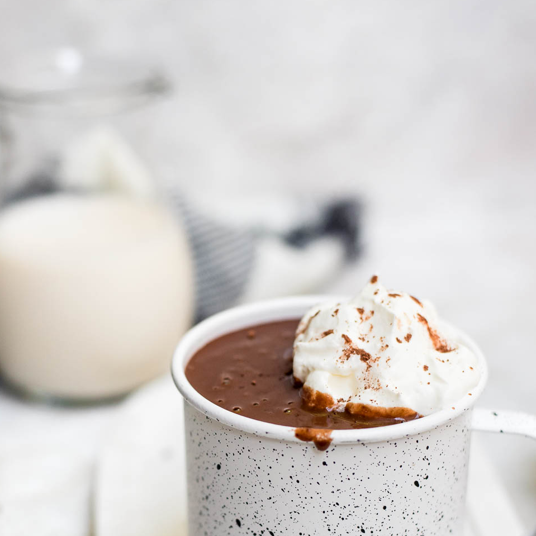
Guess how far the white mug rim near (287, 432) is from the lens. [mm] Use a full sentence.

The white mug rim near (287, 432) has a depth from the camera of 364 millimetres.

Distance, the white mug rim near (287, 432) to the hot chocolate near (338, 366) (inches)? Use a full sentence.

The segment joining the white mug rim near (287, 432) and the hot chocolate near (338, 366) has a length of 1.2 inches.

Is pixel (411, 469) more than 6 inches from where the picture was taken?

yes

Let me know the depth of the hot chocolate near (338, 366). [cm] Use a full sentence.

The hot chocolate near (338, 366) lies at roughly 38.3 centimetres from the camera.

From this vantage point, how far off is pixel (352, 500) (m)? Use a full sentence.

In camera coordinates, pixel (352, 500) has a depth of 0.373 metres.

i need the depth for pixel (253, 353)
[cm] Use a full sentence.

The range from the camera to pixel (253, 353) is 41.6 centimetres.

